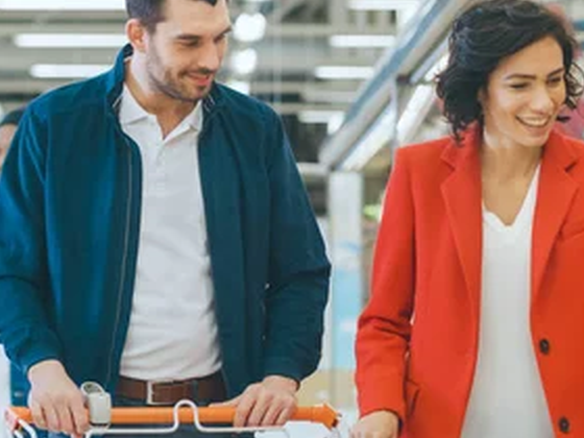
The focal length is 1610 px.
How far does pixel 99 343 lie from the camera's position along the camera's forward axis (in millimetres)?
2729

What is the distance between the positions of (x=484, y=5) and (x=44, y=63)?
58.8ft

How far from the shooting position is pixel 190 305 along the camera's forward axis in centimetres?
277

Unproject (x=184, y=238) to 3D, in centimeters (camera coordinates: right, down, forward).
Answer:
(-18, 3, 280)

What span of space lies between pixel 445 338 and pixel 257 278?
518 mm

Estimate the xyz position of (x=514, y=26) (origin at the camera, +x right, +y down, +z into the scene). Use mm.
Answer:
(338, -295, 2446)

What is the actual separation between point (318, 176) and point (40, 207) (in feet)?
65.9

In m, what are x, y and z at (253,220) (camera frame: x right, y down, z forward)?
(-0.07, 0.00, 2.86)

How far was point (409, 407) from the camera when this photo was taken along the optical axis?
2.49 metres

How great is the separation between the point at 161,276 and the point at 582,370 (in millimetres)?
763

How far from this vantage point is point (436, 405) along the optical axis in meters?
2.43

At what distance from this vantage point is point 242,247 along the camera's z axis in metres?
2.84

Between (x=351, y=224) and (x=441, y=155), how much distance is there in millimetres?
8440

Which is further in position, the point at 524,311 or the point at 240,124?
the point at 240,124

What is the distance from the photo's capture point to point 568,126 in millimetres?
6714

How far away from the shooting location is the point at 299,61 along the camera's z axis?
65.6ft

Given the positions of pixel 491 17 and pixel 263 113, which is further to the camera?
pixel 263 113

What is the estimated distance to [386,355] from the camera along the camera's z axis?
254 cm

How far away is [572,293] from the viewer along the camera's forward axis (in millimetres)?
2436

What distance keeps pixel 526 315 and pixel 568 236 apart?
137 millimetres

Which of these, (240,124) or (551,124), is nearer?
(551,124)
